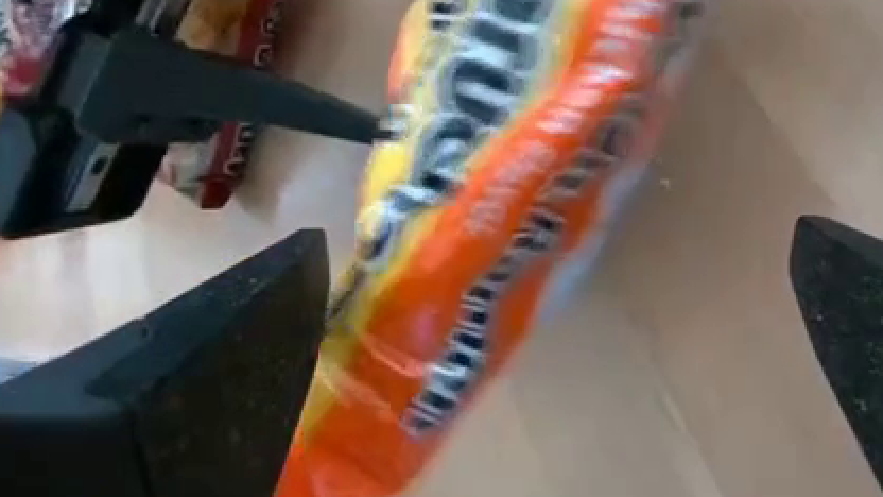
> Please give the horizontal and the vertical move that line up the jaws with the orange-and-yellow packet. Report lengths in cm. Round it. Don't use digits.
Left: zero centimetres; up: three centimetres
> please estimate depth for the orange-and-yellow packet
Report lengths in cm. Round it. Don't use digits.
Eleven centimetres
